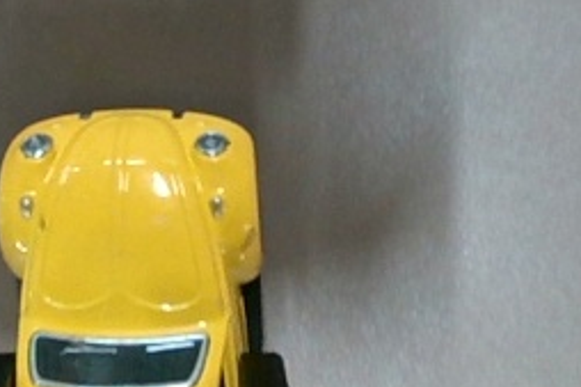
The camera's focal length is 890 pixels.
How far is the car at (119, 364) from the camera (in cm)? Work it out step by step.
Actual size ~ 3.6 cm
Edge pixels: (17, 364), (239, 364)
Apparent size = 239 - 17 = 222 px
Distance from the camera = focal length * actual size / apparent size = 890 * 3.6 / 222 = 14.4 cm
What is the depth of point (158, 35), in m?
0.17
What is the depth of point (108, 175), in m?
0.14
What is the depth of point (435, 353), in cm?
16.9
